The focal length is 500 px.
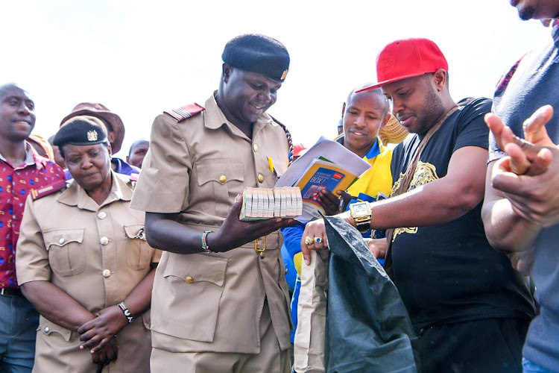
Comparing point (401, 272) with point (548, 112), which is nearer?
point (548, 112)

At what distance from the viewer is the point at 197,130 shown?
2604mm

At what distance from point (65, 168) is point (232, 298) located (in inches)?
152

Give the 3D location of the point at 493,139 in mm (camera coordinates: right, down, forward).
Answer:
(741, -162, 1744)

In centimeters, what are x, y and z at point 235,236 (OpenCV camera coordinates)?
(-20, 22, 226)

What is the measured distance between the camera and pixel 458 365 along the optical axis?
2236 millimetres

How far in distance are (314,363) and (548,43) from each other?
4.77 ft

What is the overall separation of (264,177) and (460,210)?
104 centimetres

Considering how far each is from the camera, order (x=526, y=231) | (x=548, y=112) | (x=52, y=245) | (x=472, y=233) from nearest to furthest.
(x=548, y=112), (x=526, y=231), (x=472, y=233), (x=52, y=245)

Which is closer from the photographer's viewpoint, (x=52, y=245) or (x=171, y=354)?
(x=171, y=354)

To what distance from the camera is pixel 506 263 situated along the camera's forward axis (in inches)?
90.0

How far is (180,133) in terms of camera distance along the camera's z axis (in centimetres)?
254

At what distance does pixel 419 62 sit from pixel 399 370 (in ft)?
5.05

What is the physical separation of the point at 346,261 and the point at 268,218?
1.25 feet

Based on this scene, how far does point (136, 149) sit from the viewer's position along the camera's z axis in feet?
20.7

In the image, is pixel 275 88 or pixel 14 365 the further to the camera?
pixel 14 365

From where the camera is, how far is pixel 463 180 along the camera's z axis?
2.13 meters

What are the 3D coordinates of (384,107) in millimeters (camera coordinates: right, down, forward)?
(775, -578, 3693)

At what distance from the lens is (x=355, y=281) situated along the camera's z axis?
2.06 metres

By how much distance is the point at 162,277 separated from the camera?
2643 mm

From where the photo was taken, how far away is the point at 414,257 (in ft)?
7.88

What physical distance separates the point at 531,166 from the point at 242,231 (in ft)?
4.23

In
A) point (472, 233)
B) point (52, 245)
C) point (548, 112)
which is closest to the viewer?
point (548, 112)
